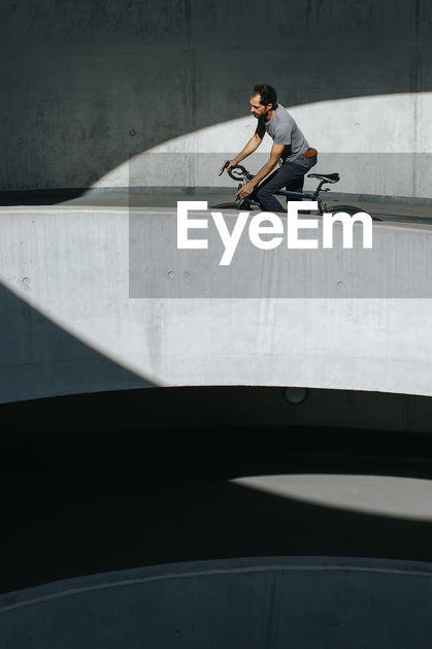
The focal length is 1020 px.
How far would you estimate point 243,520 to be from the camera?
11.7 metres

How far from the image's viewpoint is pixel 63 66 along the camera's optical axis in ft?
40.2

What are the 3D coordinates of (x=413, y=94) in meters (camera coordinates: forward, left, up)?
(12.27, -2.45, 2.84)

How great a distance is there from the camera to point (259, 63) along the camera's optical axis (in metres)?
12.3

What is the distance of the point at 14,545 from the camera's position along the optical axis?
36.5 ft

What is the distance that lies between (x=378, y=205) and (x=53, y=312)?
396 cm

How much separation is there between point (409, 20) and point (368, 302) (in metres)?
4.41

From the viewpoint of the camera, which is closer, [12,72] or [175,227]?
[175,227]

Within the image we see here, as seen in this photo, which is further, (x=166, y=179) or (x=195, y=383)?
(x=166, y=179)

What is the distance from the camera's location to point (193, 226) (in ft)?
31.3

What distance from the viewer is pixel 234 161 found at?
954 cm

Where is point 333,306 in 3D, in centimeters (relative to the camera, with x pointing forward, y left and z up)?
(965, -112, 17)

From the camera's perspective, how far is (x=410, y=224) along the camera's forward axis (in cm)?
955

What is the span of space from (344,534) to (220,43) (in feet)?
19.6

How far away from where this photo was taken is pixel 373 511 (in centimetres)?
1195

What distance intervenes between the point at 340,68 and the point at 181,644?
22.4 ft

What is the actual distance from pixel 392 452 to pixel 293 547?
266 cm

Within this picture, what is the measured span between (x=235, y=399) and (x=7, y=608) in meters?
4.68

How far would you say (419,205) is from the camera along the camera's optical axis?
11.5 meters

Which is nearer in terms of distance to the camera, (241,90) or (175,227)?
(175,227)

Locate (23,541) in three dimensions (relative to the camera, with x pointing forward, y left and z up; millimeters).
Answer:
(11198, 2045, -2285)
